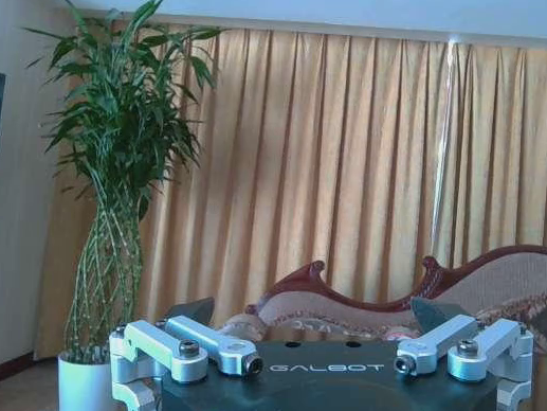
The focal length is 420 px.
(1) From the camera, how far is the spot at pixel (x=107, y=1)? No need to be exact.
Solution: 2.5 m
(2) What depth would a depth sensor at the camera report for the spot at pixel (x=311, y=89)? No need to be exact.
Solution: 2.7 m
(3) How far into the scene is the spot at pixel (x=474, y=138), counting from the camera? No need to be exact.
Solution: 2.6 m
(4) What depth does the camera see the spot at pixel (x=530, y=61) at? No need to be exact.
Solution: 2.6 m
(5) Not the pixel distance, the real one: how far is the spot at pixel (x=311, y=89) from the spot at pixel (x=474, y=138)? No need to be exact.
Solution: 1.1 m
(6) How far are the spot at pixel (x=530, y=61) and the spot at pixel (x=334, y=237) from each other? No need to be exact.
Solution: 1.7 m
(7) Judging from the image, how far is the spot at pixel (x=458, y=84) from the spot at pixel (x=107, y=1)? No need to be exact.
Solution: 2.2 m
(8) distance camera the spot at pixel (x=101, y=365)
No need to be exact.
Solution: 1.9 m
